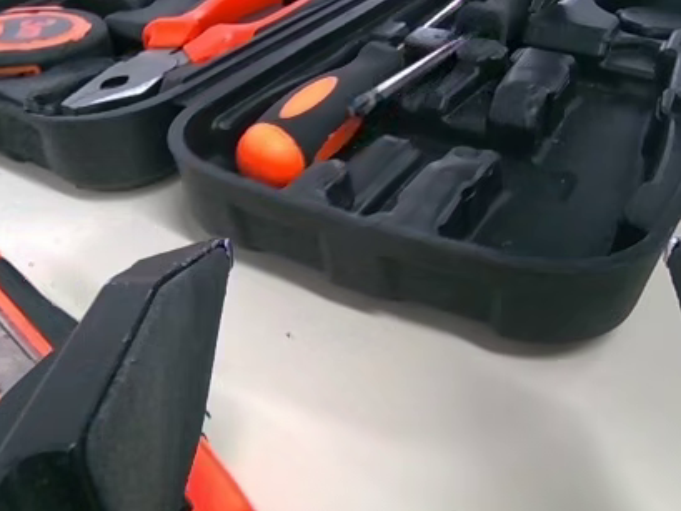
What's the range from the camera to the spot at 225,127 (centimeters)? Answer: 20.3
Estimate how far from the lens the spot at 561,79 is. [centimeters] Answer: 21.8
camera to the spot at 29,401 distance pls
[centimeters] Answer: 6.5
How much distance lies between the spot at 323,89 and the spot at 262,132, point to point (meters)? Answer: 0.031
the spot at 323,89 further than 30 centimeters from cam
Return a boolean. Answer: False
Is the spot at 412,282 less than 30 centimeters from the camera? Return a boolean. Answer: True
